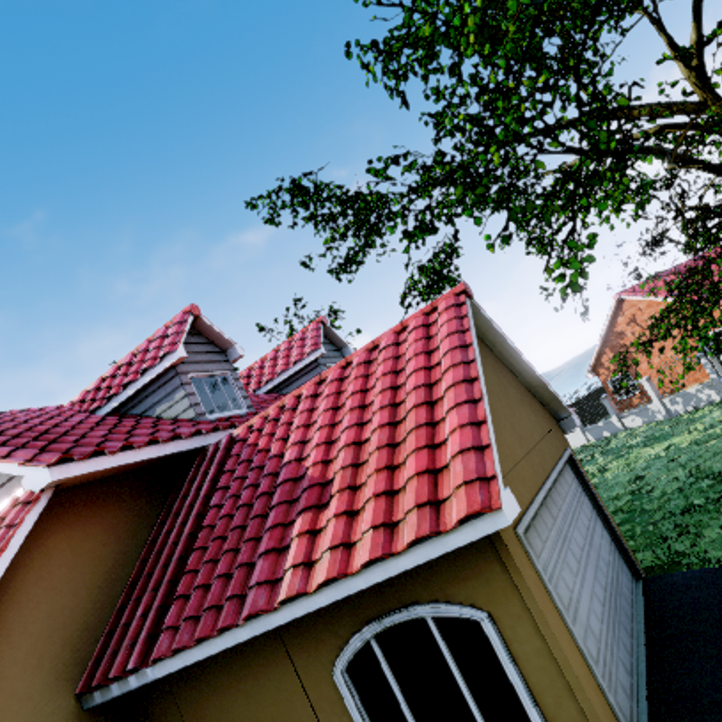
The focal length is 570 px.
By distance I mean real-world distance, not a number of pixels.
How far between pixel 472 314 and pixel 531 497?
309cm

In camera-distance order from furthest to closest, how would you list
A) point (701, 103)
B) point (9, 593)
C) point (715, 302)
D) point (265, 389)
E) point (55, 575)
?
point (265, 389), point (715, 302), point (701, 103), point (55, 575), point (9, 593)

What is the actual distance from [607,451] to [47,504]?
26.5 m

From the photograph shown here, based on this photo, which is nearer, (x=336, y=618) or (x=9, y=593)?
(x=336, y=618)

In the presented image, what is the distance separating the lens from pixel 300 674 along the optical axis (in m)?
6.48

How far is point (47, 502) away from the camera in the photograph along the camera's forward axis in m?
8.39

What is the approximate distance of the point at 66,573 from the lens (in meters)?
8.08

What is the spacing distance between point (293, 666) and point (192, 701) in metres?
1.74

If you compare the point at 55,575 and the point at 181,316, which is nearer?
the point at 55,575

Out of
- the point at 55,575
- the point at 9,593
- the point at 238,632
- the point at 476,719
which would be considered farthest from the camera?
the point at 55,575

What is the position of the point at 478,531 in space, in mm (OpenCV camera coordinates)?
(1048, 1530, 5026)

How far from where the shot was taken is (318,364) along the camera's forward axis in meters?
17.5

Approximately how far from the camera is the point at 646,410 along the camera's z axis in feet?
97.4

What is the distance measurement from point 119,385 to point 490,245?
9833 millimetres

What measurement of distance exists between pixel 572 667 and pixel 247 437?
6.33 meters

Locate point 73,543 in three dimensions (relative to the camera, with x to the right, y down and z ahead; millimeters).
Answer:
(-4236, 2717, 8390)

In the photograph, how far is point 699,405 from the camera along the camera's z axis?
26718 millimetres

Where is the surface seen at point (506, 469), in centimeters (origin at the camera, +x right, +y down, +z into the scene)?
(172, 129, 666)

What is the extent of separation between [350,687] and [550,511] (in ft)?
11.4

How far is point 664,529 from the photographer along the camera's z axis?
41.1ft

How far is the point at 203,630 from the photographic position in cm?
641

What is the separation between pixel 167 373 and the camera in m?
12.2
